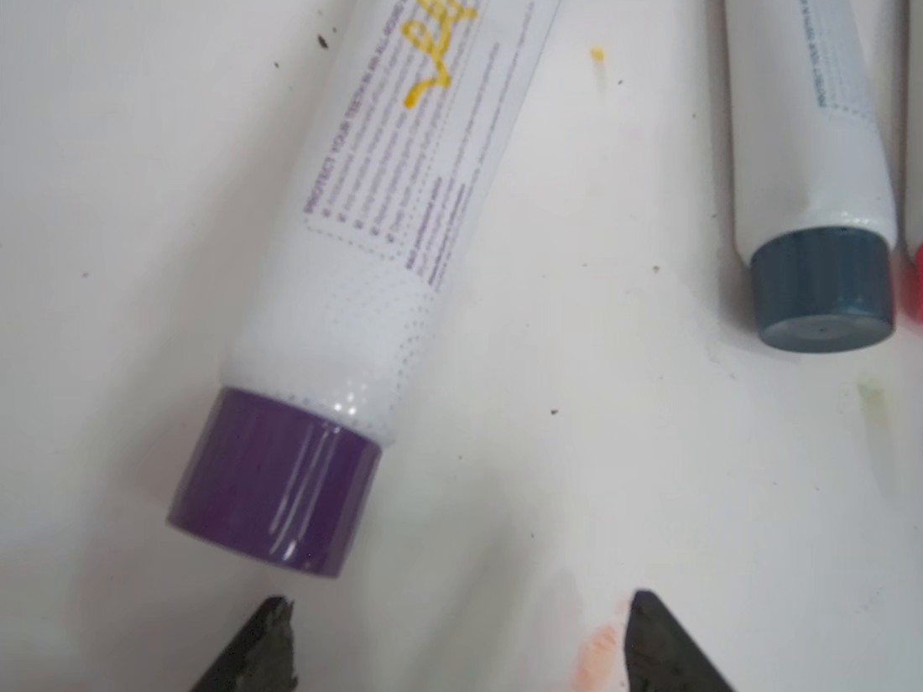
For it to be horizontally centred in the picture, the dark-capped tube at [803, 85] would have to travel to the left.
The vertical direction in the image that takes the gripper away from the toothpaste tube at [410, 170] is down.
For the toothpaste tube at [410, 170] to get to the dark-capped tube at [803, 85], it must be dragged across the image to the right.
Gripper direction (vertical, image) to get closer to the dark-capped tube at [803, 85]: up.
